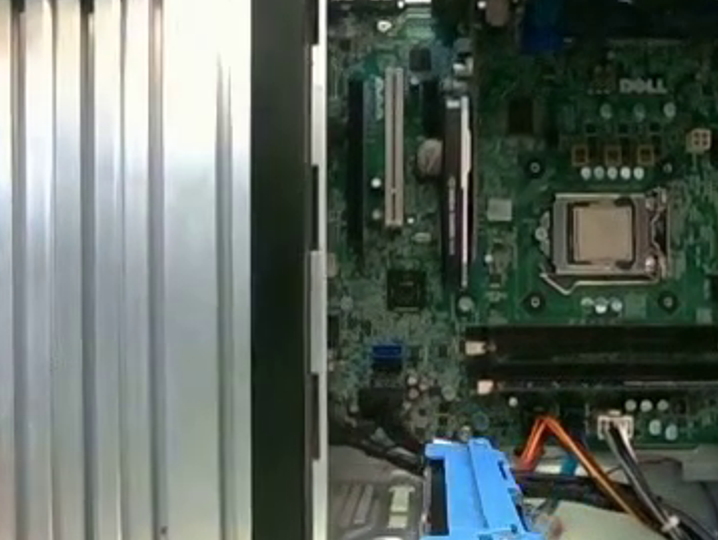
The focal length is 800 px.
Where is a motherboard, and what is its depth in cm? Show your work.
Position in the image: (544, 211)
Endpoints: (540, 412), (544, 53)
Size in the image = sqrt((544 - 540)^2 + (412 - 53)^2) = 359 px
Physical size: about 20.0 cm
Distance from the camera = focal length * physical size / size in the image = 800 * 20.0 / 359 = 44.6 cm
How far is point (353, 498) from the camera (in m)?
0.40
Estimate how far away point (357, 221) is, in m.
0.44
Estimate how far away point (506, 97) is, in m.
0.44
